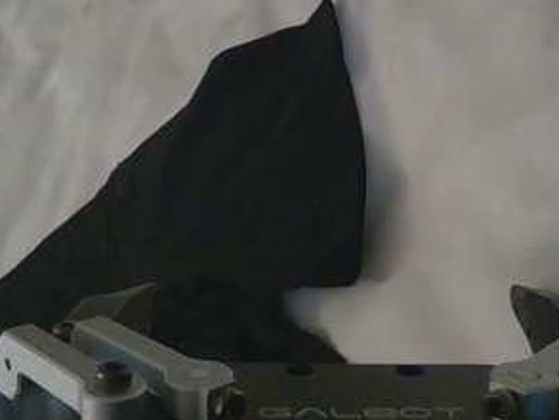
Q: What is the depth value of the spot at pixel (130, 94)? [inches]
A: 22.5
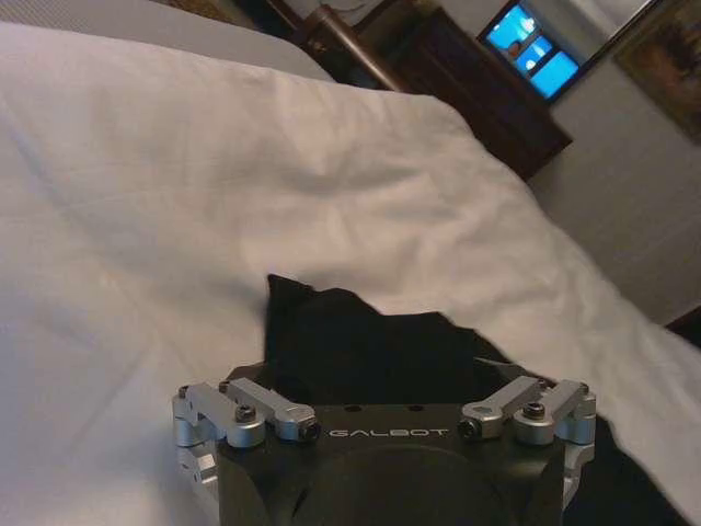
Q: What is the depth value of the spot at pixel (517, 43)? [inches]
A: 115.3
